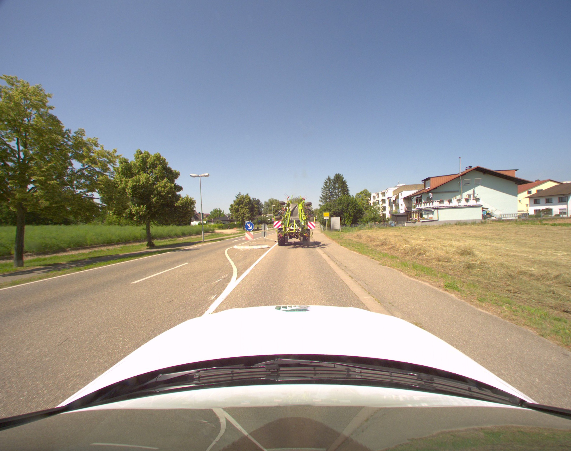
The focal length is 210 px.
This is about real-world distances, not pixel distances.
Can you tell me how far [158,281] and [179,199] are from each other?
14859mm

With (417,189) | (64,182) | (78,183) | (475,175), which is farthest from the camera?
(417,189)

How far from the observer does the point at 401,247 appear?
11787 millimetres

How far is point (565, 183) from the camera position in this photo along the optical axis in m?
55.5

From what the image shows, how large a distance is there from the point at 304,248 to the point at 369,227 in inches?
972

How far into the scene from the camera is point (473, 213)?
32433 mm

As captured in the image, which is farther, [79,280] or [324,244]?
[324,244]

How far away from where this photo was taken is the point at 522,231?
2036 cm

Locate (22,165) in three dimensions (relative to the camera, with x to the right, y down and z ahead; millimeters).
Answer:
(-11807, -2540, 9439)

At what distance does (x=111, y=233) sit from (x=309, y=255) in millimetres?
25200

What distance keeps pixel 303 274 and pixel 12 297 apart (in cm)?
700

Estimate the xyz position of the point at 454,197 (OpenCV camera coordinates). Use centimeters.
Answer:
(2862, -460, 3712)

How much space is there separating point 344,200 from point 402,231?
12.8 m

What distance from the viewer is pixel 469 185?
36481 millimetres

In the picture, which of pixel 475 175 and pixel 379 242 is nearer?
pixel 379 242

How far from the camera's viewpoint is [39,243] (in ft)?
53.8

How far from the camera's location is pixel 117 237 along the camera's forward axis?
2290cm

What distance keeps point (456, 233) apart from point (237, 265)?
22.8 m

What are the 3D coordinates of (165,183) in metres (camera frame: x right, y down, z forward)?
(-10.81, -3.47, 18.60)

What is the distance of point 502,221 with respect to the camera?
103ft

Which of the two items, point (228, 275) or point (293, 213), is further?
point (293, 213)

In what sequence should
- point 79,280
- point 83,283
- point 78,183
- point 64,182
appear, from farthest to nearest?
point 78,183 → point 64,182 → point 79,280 → point 83,283

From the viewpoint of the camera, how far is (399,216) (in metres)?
34.4
